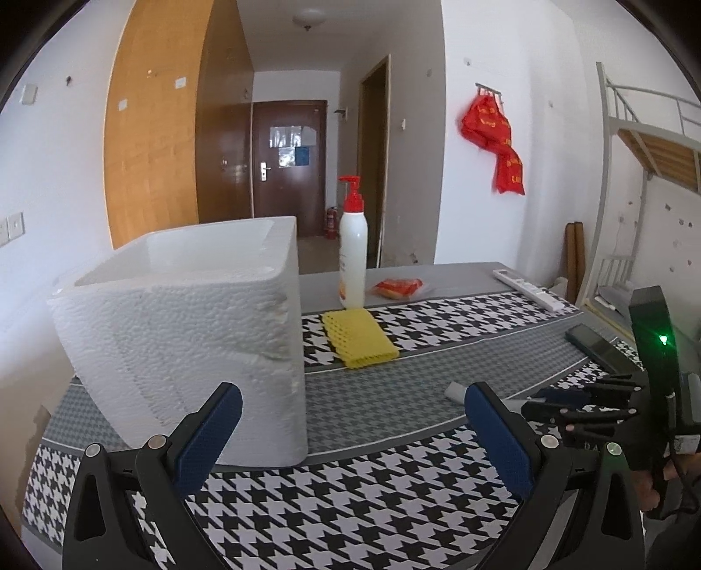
Input: What distance separates the point at (212, 322) from the camera?
(A) 11.6 centimetres
(B) 21.8 centimetres
Output: A
Input: Depth of the point at (472, 367) from the viewer?
(A) 30.0 centimetres
(B) 18.3 centimetres
Output: A
Input: What distance is the point at (339, 442) from the camera at?
(A) 37.1 centimetres
(B) 21.3 centimetres
Output: B
Input: For this photo, is the point at (492, 373) or the point at (428, 114) closer to the camera?
(A) the point at (492, 373)
(B) the point at (428, 114)
Output: A
Input: What is the distance between the camera and the point at (443, 525)?
(A) 62.4 centimetres
(B) 132.2 centimetres
(C) 13.9 centimetres
(D) 29.5 centimetres
Output: C
Input: 620 centimetres — is the point at (375, 175) closer than that to the camera?
(A) Yes
(B) No
Output: A
